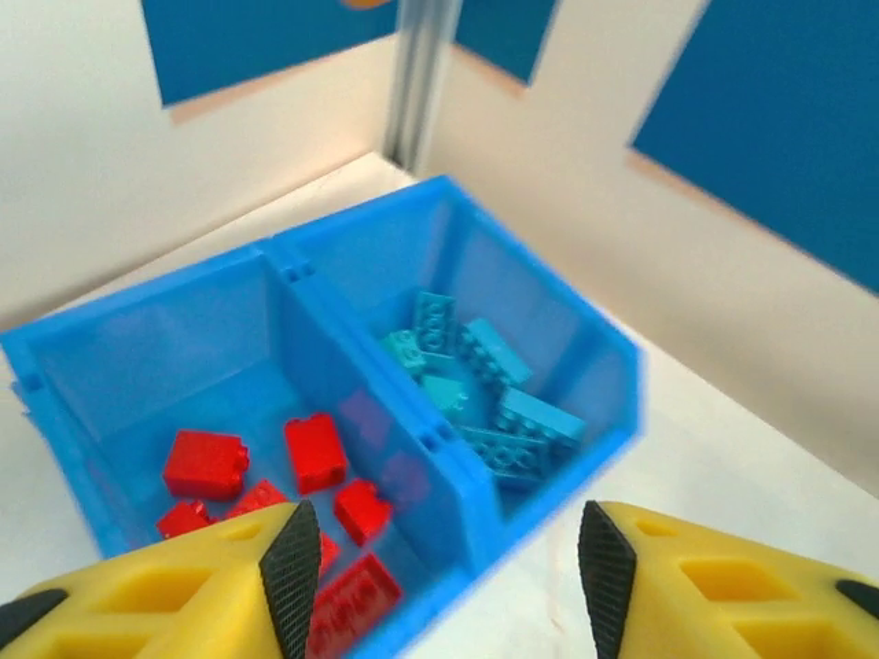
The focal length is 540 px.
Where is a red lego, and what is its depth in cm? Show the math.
Location: (206, 463)
Opposite edges: (168, 461), (244, 471)
Size in the image = sqrt((244 - 168)^2 + (471 - 461)^2) = 77 px
Real size ≈ 4.5 cm
Depth = focal length * real size / size in the image = 540 * 4.5 / 77 = 31.6 cm
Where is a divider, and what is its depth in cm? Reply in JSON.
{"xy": [398, 412], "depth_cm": 28.9}
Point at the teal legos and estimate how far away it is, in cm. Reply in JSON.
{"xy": [499, 353], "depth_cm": 42.5}
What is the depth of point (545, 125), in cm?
52.1
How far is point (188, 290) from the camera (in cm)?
31.5
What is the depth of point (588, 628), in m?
0.346
